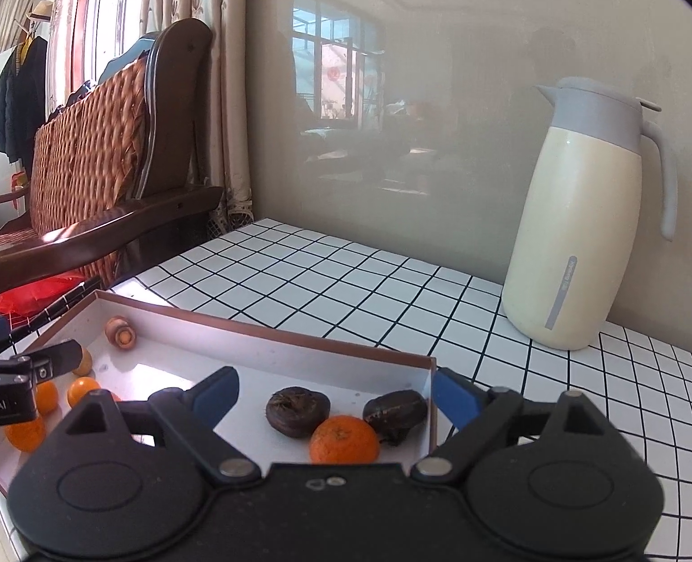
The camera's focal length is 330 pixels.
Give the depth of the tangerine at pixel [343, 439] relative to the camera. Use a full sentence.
From where the picture was taken, the tangerine at pixel [343, 439] is about 17.6 cm away.

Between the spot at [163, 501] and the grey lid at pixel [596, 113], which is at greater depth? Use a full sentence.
Measured from the camera, the farther of the spot at [163, 501] and the grey lid at pixel [596, 113] is the grey lid at pixel [596, 113].

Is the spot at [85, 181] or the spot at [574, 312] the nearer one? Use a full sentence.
Depth-wise, of the spot at [85, 181] and the spot at [574, 312], the nearer is the spot at [574, 312].

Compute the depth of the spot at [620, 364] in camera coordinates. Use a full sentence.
The spot at [620, 364] is at a depth of 27.0 cm.

